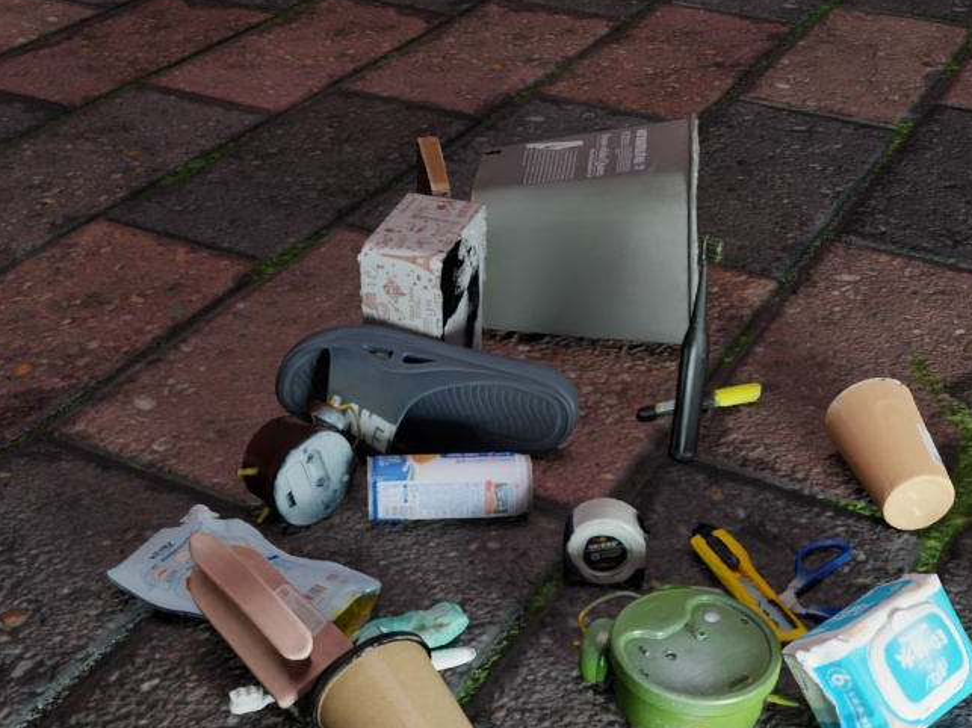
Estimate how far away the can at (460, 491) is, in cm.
114.0
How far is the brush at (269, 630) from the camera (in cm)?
95.8
